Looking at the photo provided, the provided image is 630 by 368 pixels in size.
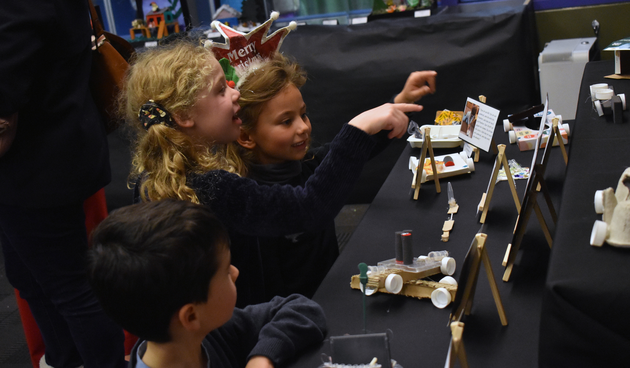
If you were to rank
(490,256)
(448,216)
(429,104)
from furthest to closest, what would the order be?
(429,104), (448,216), (490,256)

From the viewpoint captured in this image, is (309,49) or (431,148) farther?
(309,49)

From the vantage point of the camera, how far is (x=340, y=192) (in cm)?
119

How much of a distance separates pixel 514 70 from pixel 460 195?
1.81 meters

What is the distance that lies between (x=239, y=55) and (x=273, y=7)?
2741mm

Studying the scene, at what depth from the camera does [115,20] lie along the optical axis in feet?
14.4

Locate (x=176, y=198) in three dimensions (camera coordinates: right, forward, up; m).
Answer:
(-0.31, 1.16, -0.03)

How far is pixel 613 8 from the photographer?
10.7 feet

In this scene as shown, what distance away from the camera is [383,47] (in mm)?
3352

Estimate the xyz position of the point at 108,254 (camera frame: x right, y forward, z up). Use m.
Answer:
(-0.32, 0.81, -0.11)

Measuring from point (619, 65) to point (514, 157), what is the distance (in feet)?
1.51

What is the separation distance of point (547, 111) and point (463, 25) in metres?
1.61

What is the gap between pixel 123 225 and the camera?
0.82m

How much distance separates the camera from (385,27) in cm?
335

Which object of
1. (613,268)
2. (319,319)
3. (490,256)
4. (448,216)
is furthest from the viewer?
(448,216)

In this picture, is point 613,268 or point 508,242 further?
point 508,242

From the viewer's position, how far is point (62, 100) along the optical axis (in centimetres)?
154

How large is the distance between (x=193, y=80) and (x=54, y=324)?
4.07ft

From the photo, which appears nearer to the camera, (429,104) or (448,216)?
(448,216)

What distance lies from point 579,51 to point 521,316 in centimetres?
238

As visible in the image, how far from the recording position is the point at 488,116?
1685 mm

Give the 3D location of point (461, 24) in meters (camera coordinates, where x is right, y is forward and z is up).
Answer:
(0.90, 3.21, 0.98)

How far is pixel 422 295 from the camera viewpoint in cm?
114
